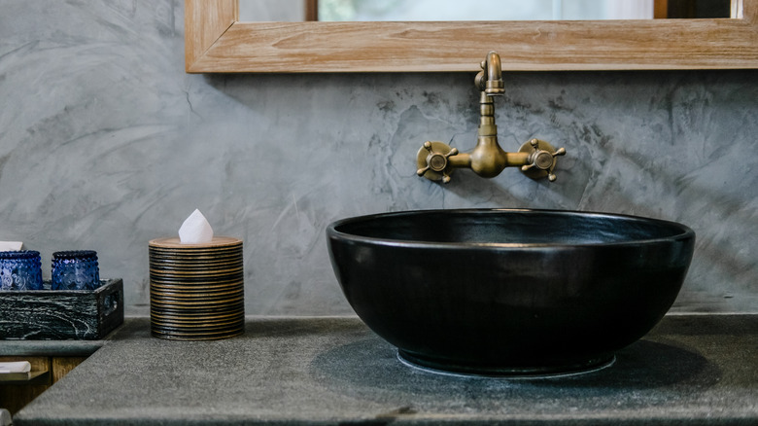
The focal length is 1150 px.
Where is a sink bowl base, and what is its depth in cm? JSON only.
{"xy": [504, 369], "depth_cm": 133.7}
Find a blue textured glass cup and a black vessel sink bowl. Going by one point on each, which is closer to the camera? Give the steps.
Blue textured glass cup: at (75, 270), depth ≈ 154.5 cm
Black vessel sink bowl: at (510, 285), depth ≈ 125.7 cm
Comparison: 125.7 < 154.5
Closer to the camera: black vessel sink bowl
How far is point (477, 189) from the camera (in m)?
1.694
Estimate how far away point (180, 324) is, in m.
1.518
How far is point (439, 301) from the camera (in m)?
1.275
